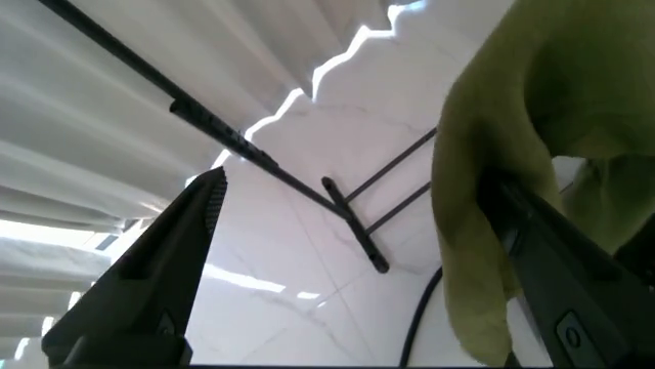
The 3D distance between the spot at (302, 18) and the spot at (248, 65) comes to 0.27 m.
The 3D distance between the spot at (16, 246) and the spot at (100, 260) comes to 0.33 m.
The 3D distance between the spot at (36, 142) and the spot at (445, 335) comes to 1.39 m.
